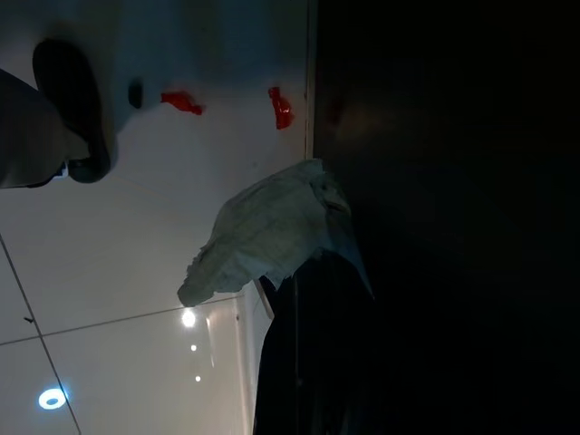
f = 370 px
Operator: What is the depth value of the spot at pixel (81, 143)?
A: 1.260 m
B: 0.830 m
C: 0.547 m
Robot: C: 0.547 m
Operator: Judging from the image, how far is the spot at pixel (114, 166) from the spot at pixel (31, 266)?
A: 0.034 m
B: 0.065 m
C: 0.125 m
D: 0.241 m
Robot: D: 0.241 m
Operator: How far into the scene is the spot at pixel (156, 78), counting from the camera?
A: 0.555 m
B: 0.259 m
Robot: A: 0.555 m
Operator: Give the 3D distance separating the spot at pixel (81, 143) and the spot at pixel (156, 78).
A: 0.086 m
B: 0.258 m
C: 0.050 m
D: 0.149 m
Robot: D: 0.149 m
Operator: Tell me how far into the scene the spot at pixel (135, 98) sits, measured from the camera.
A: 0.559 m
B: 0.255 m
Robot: A: 0.559 m
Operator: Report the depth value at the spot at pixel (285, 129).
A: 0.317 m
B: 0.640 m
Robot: B: 0.640 m
